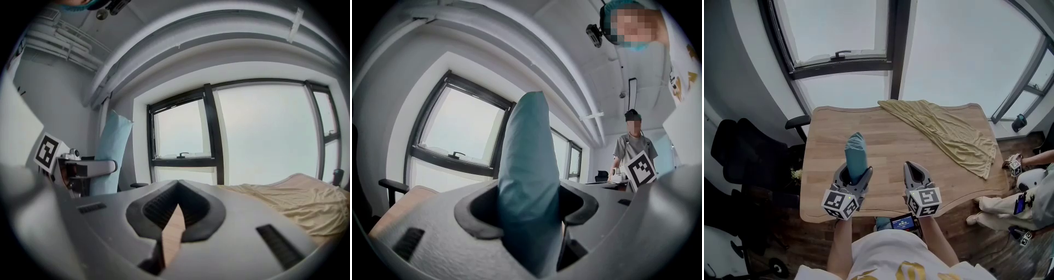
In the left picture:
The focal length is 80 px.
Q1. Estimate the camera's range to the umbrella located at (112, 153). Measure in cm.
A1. About 14.0 cm.

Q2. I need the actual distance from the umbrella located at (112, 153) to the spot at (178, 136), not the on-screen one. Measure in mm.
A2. It's about 977 mm.

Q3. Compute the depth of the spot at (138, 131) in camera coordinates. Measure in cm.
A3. Close to 105.3 cm.

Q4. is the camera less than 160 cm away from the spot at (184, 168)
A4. yes

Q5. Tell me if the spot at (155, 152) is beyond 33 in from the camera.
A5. yes

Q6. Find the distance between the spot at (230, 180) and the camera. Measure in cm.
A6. Approximately 79.6 cm.

